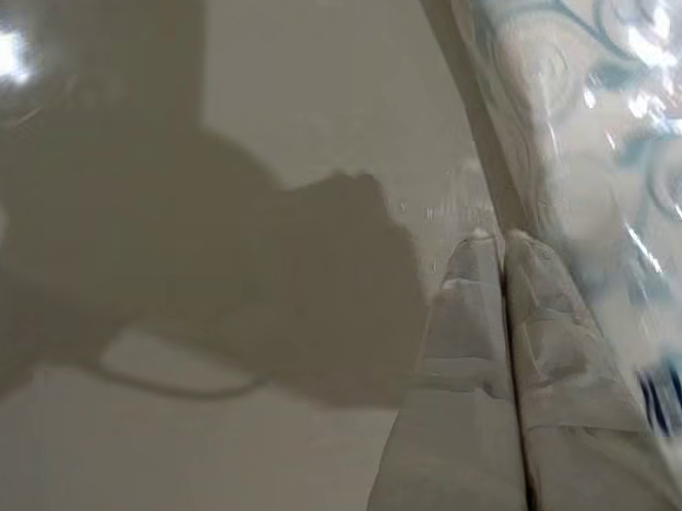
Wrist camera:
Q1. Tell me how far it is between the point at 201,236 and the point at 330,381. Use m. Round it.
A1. 0.12 metres.

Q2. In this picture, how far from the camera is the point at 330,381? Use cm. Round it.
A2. 42 centimetres.

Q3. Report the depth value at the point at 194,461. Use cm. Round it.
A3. 43 centimetres.

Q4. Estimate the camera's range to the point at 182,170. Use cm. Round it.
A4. 40 centimetres.

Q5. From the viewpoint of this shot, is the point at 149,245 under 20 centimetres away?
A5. No.

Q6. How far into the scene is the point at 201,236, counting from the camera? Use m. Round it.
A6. 0.41 metres.

